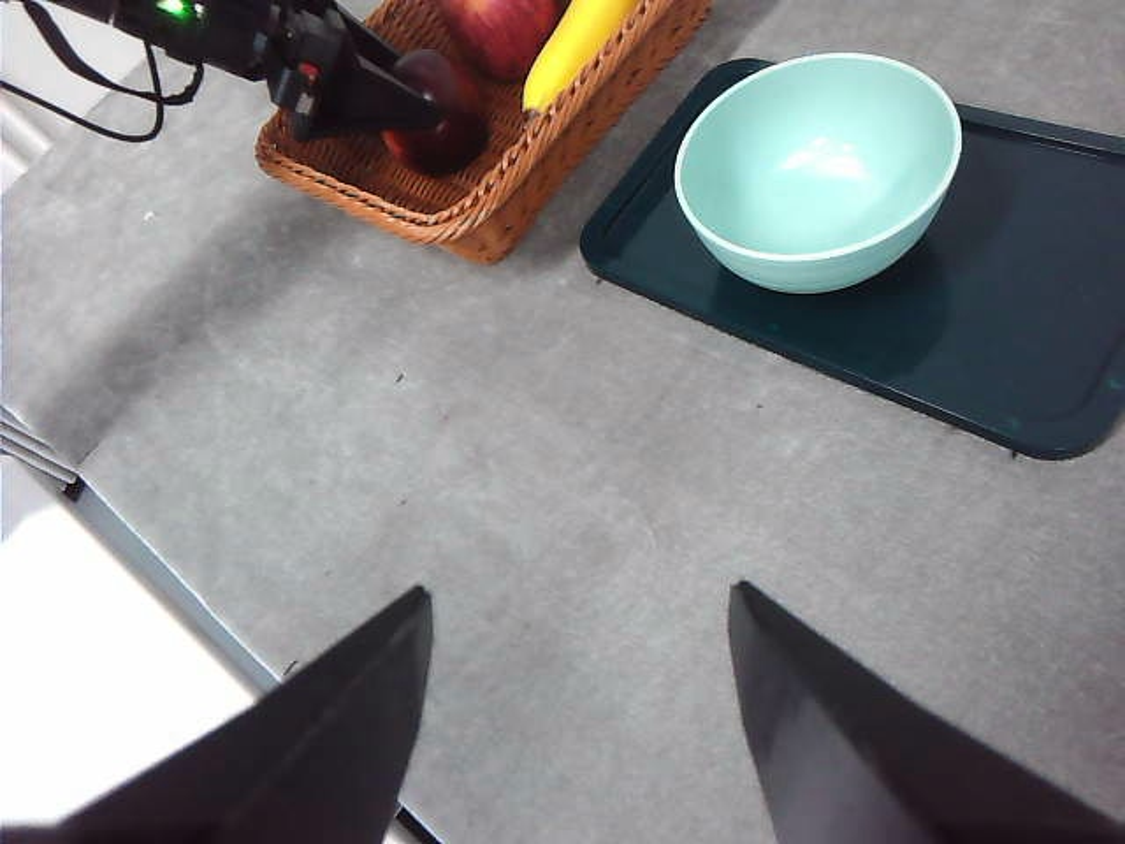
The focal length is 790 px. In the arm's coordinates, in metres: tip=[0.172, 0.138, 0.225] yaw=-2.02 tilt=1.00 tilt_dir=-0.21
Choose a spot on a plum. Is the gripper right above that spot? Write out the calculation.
Plum: at (452, 134)
Going straight down, the gripper lands at: (773, 802)
Gap right in the picture ~ -0.133 m
Gap up in the picture ~ 0.360 m
Picture right, in the arm's axes = (cos(yaw), sin(yaw)) = (cos(-2.02), sin(-2.02)) = (-0.434, -0.901)
Picture up, in the arm's axes = (-sin(yaw), cos(yaw)) = (0.901, -0.434)
Move = gap right * picture right + gap up * picture up = -0.133 * (-0.434, -0.901) + 0.360 * (0.901, -0.434) = (0.382, -0.036) m
Target = tip + move = (0.172, 0.138) + (0.382, -0.036) = (0.554, 0.102) m
Length of the move = sqrt(0.382**2 + (-0.036)**2) = 0.384 m
Lined up (within 0.02 m)? 0.384 >= 0.02, so no
